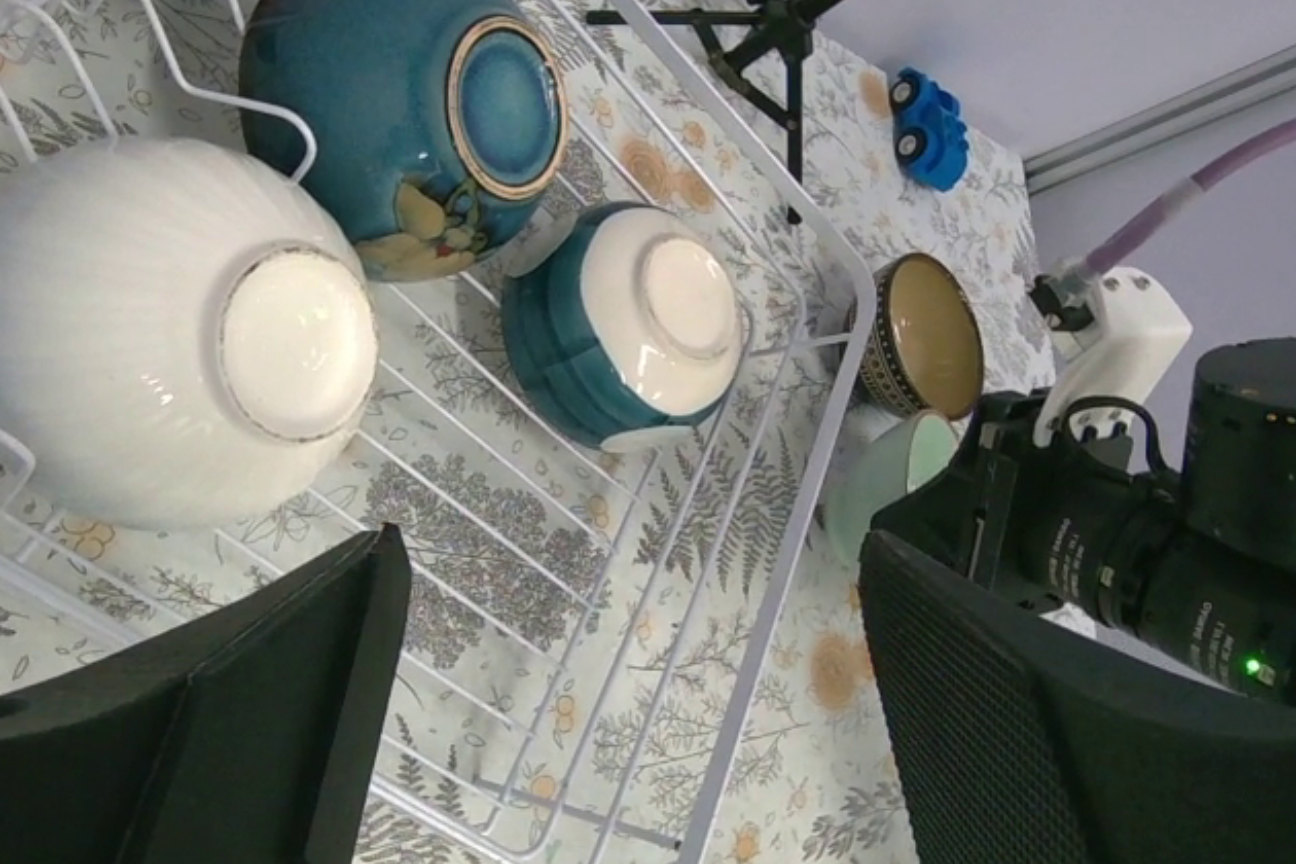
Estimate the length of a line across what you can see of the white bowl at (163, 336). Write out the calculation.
Physical size ≈ 10.6 cm
Edges: (163, 138), (163, 527)
Size in the image = 527 - 138 = 389 px
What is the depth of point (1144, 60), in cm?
74.3
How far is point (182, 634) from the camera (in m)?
0.097
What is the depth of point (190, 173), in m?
0.233
